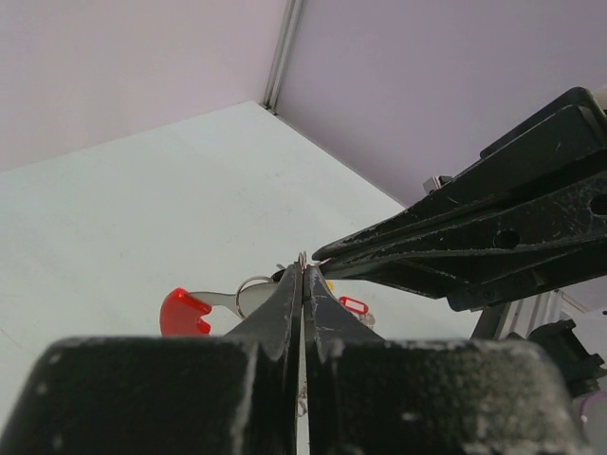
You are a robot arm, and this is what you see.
What's nearer the camera in this picture, pixel (9, 258) or pixel (266, 177)?
pixel (9, 258)

Tell me how far into the scene pixel (209, 80) sits, measured from the camera. Use mm.
approximately 772 millimetres

What's the 3D distance pixel (577, 277) to pixel (9, 258)? Use mm.
approximately 588 millimetres

Pick the nearer of pixel (477, 54) and pixel (535, 249).
pixel (535, 249)

